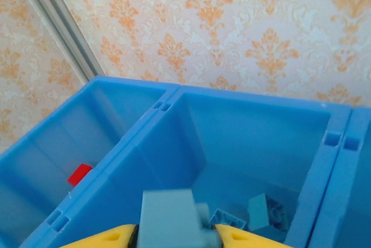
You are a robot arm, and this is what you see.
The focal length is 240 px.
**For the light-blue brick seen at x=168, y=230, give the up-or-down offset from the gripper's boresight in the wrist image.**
Up: 17 mm.

